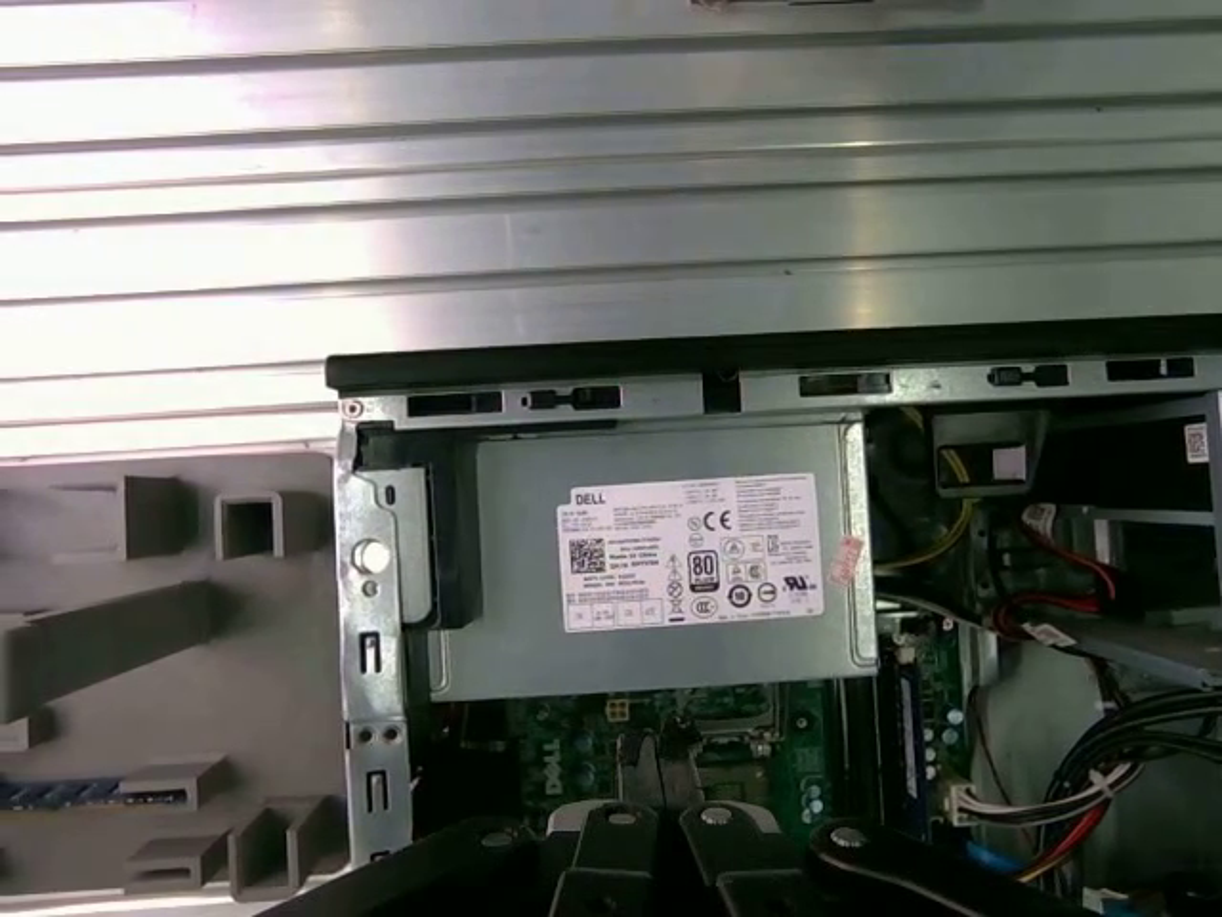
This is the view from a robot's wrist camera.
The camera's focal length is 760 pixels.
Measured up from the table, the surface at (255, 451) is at 0.0 centimeters.
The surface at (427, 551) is 16.7 centimeters above the table.
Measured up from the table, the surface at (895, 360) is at 16.6 centimeters.
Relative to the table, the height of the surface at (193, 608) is 1.6 centimeters.
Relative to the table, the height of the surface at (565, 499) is 15.6 centimeters.
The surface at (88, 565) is 0.0 centimeters above the table.
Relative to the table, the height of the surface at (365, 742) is 16.8 centimeters.
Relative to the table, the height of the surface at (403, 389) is 16.7 centimeters.
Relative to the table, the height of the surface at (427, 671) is 15.6 centimeters.
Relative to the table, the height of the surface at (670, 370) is 16.8 centimeters.
